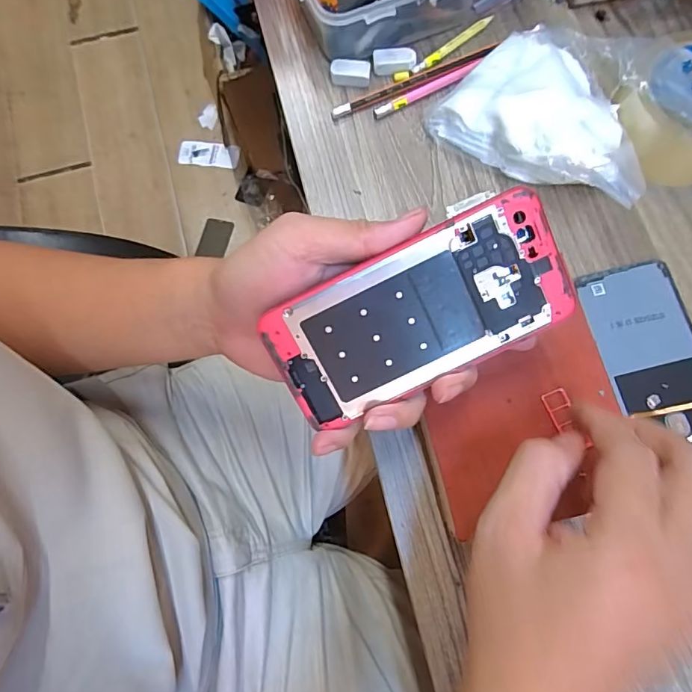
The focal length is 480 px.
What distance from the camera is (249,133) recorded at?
1053 millimetres

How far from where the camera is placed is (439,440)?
278 mm

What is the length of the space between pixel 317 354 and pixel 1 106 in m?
1.555

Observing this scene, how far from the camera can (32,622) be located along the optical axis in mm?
259

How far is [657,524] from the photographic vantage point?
17.8cm

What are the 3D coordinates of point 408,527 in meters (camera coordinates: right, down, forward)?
(0.041, 0.118, 0.306)

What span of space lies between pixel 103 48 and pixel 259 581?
154.5cm

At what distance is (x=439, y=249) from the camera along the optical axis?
0.771 ft

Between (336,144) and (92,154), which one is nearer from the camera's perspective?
(336,144)

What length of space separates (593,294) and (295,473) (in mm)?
309

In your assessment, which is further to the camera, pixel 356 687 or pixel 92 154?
pixel 92 154

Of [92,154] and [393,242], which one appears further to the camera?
[92,154]

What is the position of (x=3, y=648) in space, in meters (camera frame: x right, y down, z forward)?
(-0.153, 0.136, 0.225)

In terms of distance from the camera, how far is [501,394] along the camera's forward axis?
28.4 cm

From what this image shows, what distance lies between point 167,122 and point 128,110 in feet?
0.352

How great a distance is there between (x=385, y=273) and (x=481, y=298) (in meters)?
0.052

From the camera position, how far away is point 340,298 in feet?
0.793

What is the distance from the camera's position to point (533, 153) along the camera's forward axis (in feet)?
1.107

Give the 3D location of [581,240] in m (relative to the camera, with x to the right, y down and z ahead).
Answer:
(0.179, -0.080, 0.349)

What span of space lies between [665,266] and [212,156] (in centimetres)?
116.3

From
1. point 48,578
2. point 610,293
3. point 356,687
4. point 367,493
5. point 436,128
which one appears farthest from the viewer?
point 367,493

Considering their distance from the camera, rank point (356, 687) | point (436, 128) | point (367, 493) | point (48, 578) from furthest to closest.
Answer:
point (367, 493)
point (356, 687)
point (436, 128)
point (48, 578)

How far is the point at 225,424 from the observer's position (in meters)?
0.456
